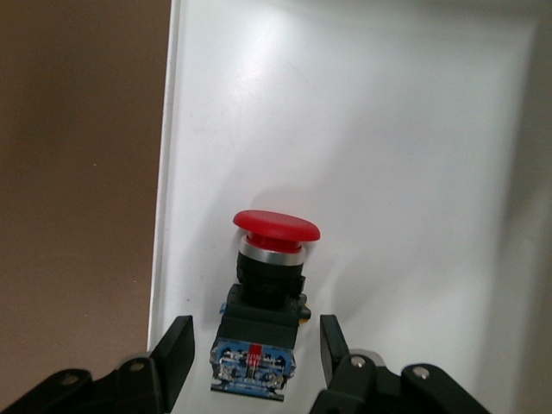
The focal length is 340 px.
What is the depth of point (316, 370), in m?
0.18
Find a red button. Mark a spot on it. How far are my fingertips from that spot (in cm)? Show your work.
Where the fingertips would meet: pixel (256, 329), depth ~ 16.4 cm
Red button: pixel (277, 232), depth ~ 13.2 cm
Ahead = object depth - fingertip depth = 13.2 - 16.4 = -3.2 cm
Right of the fingertips ~ 1.1 cm
Down from the fingertips ~ -5.0 cm
Total distance = sqrt(ahead**2 + right**2 + down**2) = sqrt((-3.2)**2 + 1.1**2 + (-5.0)**2) = 6.0 cm
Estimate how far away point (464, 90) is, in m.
0.16
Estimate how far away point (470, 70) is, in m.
0.16
